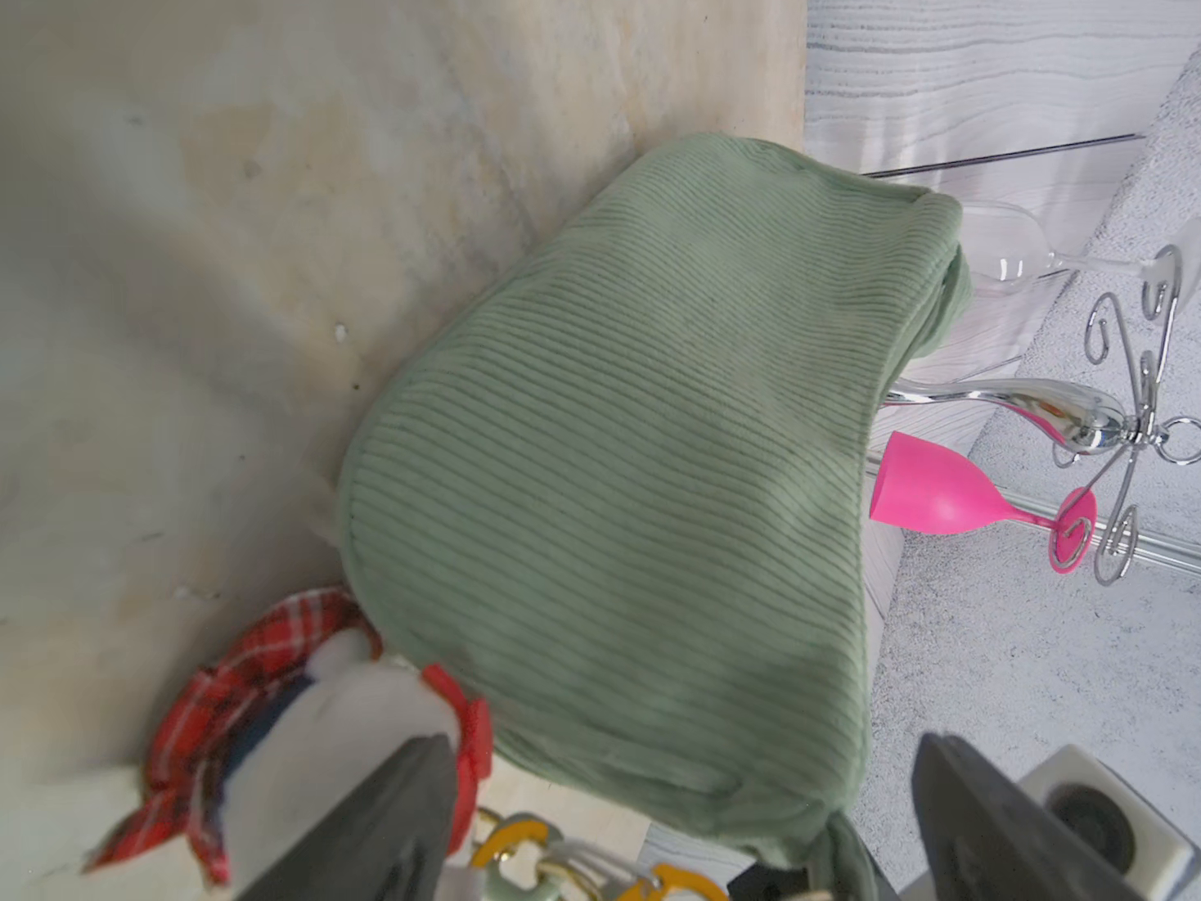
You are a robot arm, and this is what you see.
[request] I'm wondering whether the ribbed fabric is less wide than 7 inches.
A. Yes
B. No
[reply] A
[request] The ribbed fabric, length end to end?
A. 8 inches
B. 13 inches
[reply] A
